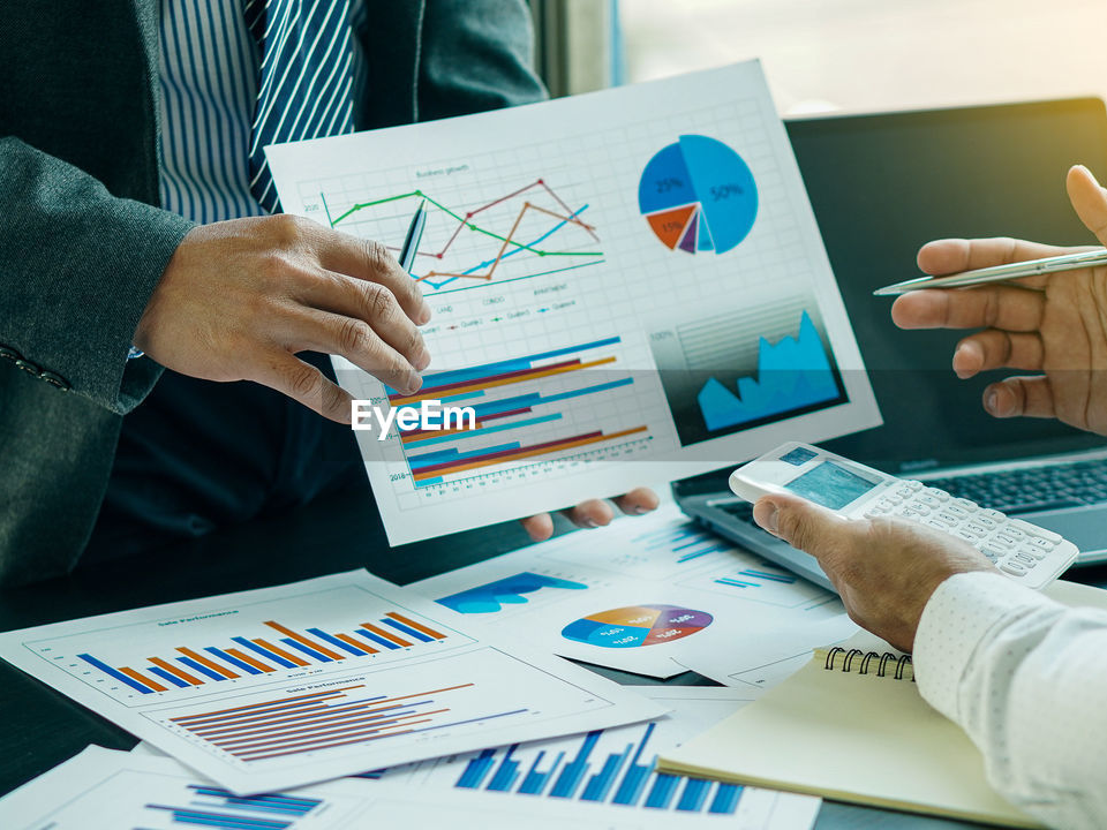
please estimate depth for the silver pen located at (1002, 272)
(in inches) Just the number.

29.9

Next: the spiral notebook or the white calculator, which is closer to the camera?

spiral notebook

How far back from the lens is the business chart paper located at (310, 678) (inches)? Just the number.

24.8

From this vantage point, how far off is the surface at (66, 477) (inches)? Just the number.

31.5

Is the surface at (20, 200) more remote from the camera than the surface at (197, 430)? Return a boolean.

false

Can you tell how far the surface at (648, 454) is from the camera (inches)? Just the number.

30.9

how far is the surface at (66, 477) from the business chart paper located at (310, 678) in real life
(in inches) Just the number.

10.2

